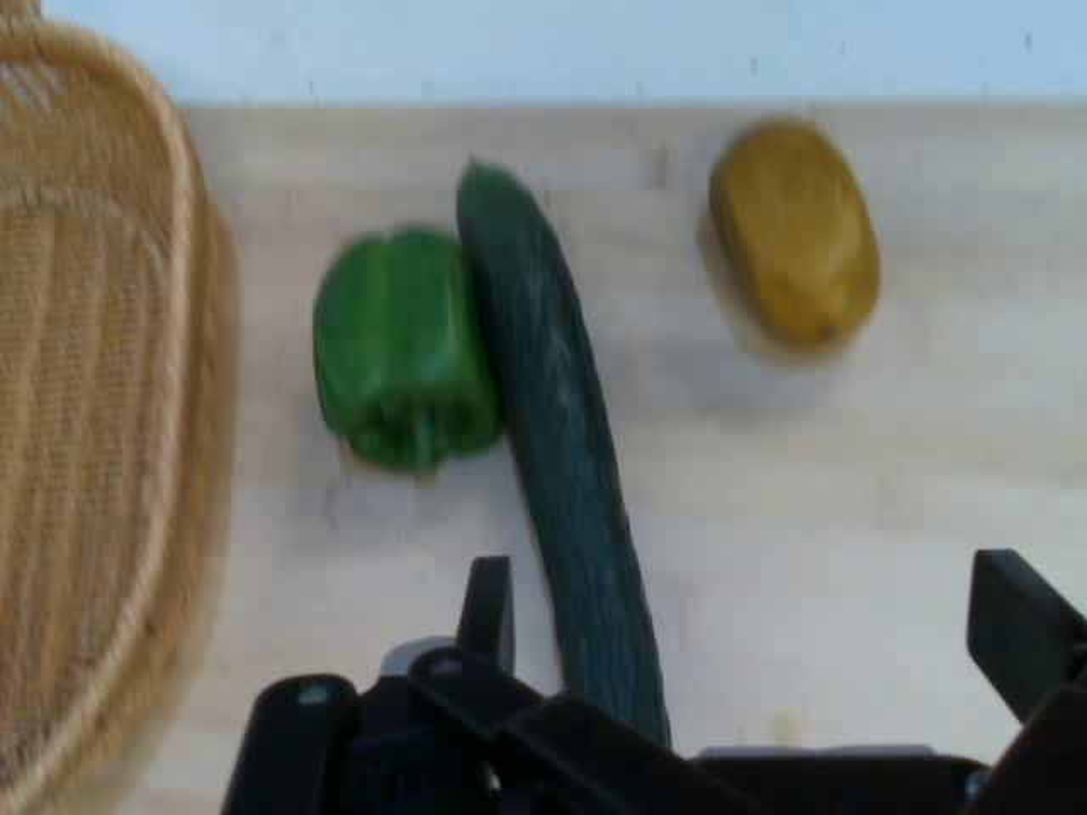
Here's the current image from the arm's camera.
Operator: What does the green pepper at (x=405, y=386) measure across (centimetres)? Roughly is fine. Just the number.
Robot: 6
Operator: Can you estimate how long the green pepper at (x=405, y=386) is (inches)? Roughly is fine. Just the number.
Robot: 4
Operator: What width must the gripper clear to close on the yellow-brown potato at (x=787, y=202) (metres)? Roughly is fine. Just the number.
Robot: 0.05
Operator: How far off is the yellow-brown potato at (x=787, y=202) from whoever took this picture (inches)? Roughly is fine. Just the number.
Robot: 15
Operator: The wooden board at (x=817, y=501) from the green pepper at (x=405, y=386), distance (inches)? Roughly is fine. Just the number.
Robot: 6
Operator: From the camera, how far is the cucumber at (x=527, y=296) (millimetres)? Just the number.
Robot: 395
